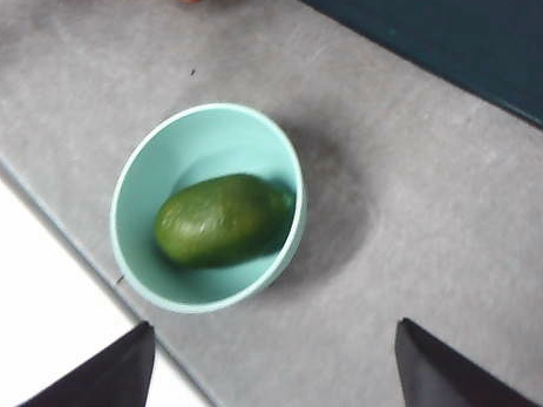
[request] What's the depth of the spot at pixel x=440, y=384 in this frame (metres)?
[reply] 0.093 metres
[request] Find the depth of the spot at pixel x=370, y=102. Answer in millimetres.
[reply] 336 millimetres
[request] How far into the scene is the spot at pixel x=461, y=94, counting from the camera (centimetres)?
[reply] 31.6 centimetres
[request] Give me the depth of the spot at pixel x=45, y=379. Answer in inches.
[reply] 14.4 inches
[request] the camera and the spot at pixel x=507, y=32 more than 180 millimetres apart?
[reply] Yes
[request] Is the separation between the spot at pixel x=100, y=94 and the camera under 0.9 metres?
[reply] Yes
